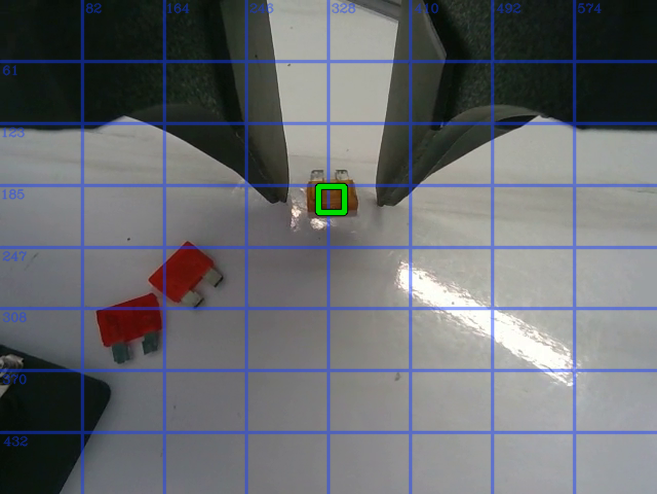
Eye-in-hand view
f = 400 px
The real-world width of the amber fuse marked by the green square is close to 0.8 inches.
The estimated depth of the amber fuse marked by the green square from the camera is 6.0 inches.
